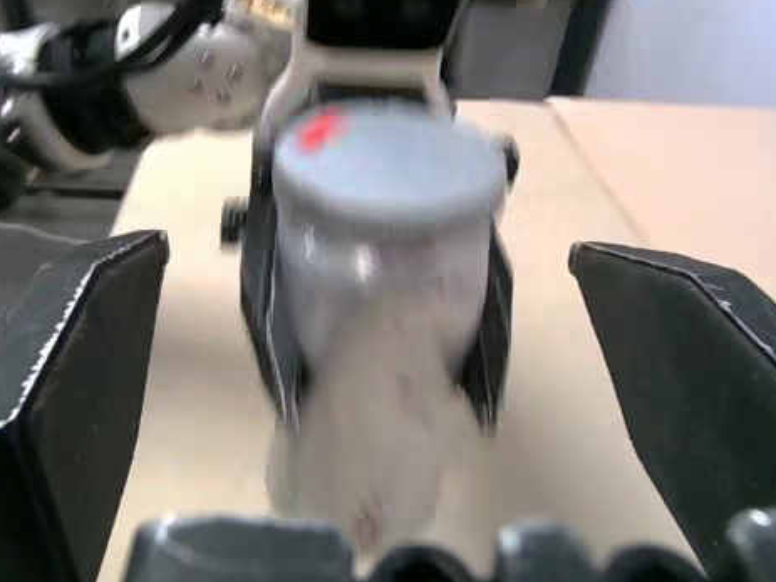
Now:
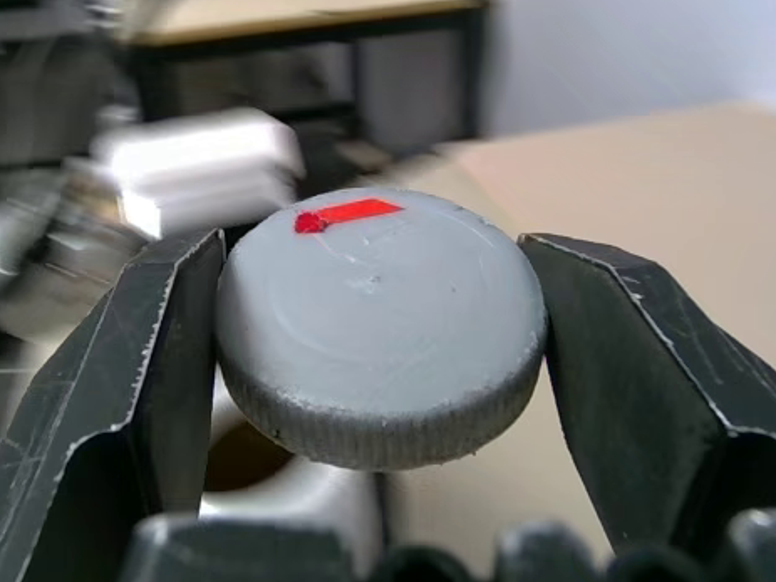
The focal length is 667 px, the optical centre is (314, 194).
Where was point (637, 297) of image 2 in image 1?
on the gripper
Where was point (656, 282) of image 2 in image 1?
on the gripper
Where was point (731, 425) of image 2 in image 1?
on the gripper
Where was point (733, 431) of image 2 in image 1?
on the gripper
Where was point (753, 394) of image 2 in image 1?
on the gripper
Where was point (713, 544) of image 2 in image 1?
on the gripper
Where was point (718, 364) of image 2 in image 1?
on the gripper
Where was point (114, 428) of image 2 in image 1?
on the gripper
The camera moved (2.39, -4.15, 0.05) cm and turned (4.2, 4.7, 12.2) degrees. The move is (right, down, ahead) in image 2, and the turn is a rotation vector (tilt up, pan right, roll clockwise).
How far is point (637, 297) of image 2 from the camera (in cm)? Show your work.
Match in image 1: it moves with the camera, so can't triangulate
Estimated depth: about 7.2 cm
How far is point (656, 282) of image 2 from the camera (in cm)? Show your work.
Match in image 1: it moves with the camera, so can't triangulate
Estimated depth: about 7.4 cm
